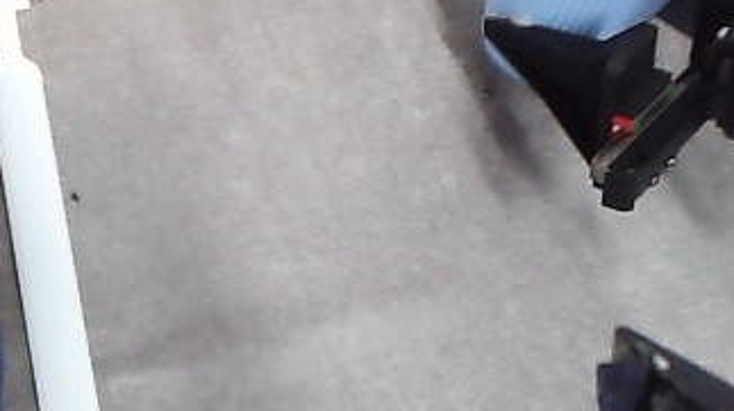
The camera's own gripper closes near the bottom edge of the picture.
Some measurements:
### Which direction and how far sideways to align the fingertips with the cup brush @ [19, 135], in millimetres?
101mm left, more or less.

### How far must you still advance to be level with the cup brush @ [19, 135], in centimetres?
Around 23.4cm forward.

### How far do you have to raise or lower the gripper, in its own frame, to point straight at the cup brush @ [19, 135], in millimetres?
You'd move 47mm down.

